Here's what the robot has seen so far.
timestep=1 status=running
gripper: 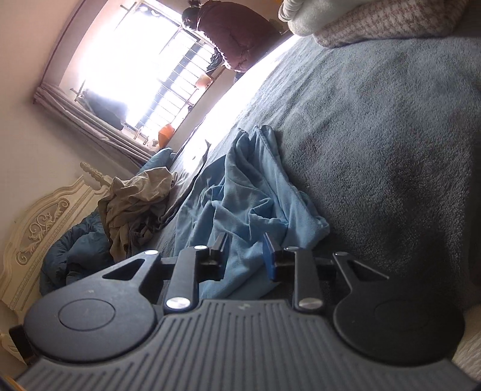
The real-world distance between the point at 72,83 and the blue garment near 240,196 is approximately 11 feet.
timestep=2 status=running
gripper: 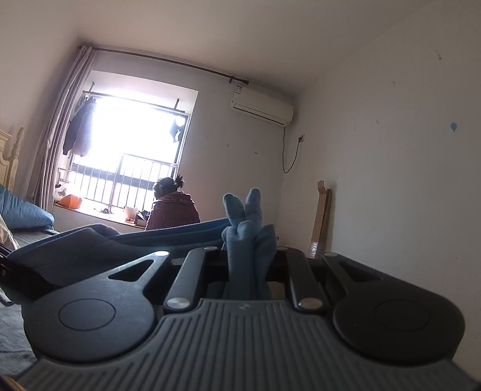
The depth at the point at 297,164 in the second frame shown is 8 feet.
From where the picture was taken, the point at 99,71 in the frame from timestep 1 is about 8 feet away.
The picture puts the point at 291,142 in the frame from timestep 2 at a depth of 9 feet.
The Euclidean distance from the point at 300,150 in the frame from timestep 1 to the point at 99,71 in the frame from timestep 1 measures 11 feet.
